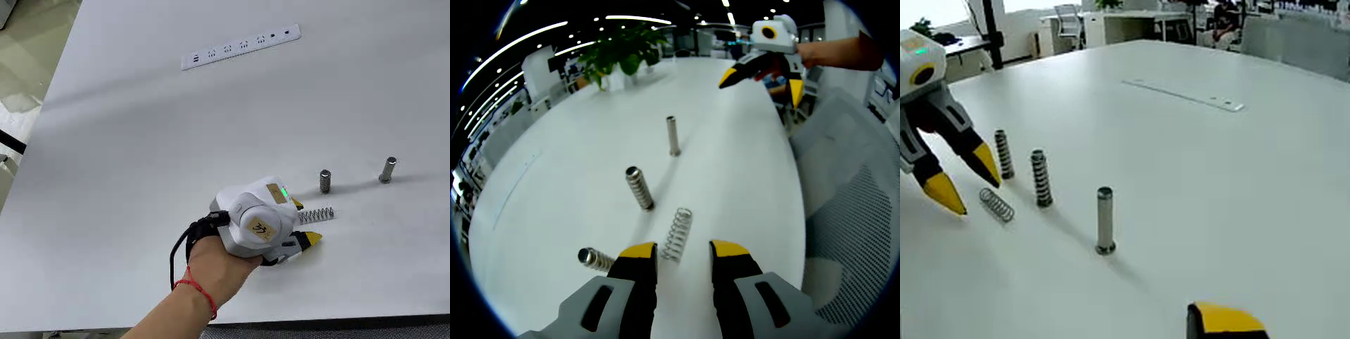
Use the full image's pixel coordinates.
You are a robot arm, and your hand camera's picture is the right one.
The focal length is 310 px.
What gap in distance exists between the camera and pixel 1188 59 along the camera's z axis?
3.062ft

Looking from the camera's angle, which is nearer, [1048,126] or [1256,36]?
[1048,126]

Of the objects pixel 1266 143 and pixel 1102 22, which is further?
pixel 1102 22

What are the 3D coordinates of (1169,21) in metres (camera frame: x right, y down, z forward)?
(0.690, -1.963, 3.888)

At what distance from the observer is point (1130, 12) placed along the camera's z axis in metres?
3.88

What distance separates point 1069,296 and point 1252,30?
1191 mm

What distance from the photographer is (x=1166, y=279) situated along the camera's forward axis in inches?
9.06

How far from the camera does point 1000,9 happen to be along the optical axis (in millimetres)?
4334

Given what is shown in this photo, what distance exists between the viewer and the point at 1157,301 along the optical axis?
21.2 cm

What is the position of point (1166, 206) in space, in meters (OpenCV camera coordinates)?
(0.042, 0.036, 0.309)

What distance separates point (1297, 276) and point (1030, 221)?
250 mm

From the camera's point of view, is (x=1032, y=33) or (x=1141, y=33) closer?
(x=1141, y=33)

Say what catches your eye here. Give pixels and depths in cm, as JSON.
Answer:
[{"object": "bare pin", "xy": [1105, 222], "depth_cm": 23.8}]

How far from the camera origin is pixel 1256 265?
23.8 centimetres

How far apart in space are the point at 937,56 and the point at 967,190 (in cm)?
16.4

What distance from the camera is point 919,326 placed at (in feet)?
0.56

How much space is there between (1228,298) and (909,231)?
303 mm

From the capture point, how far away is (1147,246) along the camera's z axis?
0.26 metres
